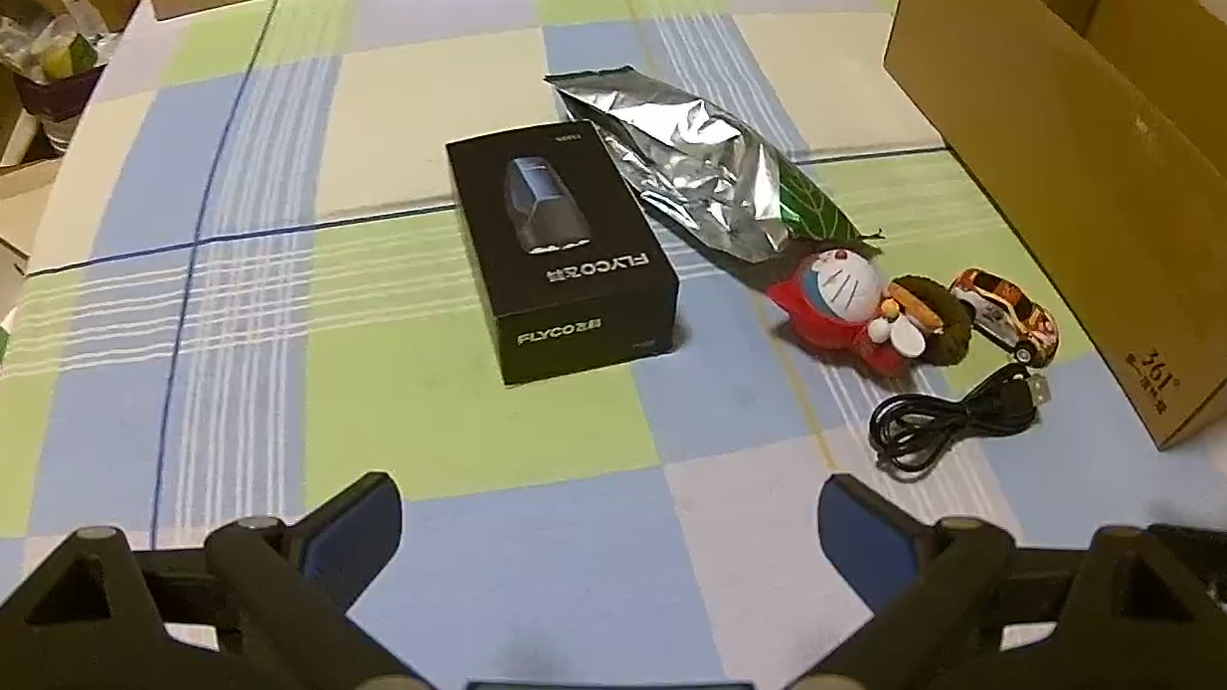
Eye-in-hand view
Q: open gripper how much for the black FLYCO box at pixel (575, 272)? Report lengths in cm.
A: 7.8 cm
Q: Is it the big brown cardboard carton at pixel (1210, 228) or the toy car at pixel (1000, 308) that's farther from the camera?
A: the toy car
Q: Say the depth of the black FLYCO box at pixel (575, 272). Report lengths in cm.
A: 30.7 cm
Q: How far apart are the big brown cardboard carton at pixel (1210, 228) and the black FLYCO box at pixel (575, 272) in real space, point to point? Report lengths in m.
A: 0.287 m
